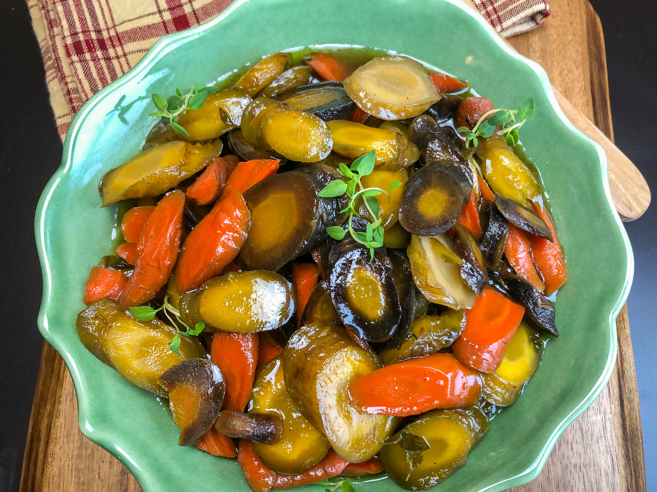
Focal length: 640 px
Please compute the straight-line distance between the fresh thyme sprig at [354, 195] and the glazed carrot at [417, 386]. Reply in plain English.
roughly 8.0 centimeters
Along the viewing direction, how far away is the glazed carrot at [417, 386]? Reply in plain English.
Around 25.4 centimeters.
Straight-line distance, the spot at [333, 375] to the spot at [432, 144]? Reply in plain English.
Roughly 10.8 centimeters.
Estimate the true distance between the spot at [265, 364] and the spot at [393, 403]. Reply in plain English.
roughly 5.8 centimeters
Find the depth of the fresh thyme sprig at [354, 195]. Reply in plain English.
That's 24.6 centimeters.
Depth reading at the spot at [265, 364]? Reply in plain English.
27.6 centimeters or so.
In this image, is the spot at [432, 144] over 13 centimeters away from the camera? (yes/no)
Yes
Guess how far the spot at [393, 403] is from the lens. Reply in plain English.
Maybe 25.3 centimeters.
